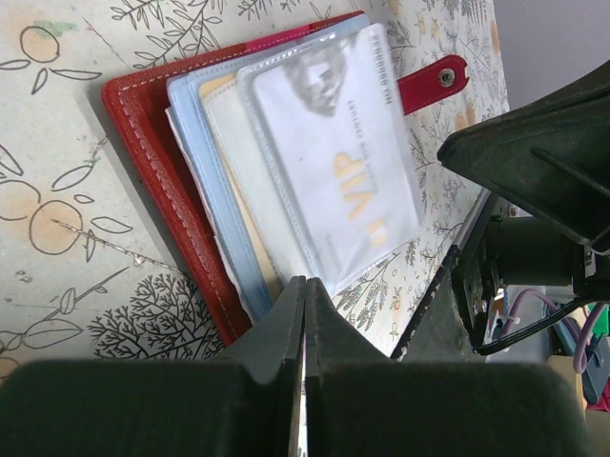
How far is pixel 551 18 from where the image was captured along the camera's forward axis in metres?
0.518

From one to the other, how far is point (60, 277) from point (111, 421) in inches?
3.05

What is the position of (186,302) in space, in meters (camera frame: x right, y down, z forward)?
(-0.035, 0.022, 0.122)

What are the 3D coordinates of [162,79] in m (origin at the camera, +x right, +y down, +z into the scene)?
(-0.039, -0.041, 0.113)

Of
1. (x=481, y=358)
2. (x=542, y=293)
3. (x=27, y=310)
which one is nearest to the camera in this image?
(x=27, y=310)

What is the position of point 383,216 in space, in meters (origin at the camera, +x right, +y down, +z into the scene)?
(0.033, -0.005, 0.174)

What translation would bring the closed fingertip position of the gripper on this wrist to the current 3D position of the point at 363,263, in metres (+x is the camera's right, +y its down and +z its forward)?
(0.024, -0.006, 0.024)

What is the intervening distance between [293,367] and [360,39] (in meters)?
0.115

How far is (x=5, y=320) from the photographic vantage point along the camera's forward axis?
3.40 inches

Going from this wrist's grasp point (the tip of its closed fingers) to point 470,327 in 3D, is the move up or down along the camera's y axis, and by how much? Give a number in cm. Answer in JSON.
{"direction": "down", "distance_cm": 5.9}

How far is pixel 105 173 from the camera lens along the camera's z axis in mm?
105

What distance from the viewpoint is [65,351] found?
95 millimetres

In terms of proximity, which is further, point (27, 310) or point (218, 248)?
point (218, 248)

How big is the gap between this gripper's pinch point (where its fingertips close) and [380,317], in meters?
0.084

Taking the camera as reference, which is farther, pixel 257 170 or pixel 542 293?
pixel 542 293

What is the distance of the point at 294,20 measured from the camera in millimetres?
172

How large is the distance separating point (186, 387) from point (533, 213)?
0.192 meters

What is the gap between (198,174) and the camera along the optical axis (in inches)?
4.49

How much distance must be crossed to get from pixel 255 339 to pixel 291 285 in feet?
0.147

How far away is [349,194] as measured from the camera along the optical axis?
0.157 meters

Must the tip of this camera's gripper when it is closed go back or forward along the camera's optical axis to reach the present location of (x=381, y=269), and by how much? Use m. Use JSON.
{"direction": "forward", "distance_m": 0.073}

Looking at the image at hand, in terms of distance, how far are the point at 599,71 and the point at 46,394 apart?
0.729 ft

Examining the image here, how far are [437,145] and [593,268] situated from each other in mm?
150

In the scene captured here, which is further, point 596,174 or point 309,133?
point 596,174

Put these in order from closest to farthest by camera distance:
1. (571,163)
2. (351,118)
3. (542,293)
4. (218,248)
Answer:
(218,248) < (351,118) < (571,163) < (542,293)

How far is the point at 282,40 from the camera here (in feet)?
0.513

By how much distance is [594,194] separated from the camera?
180 millimetres
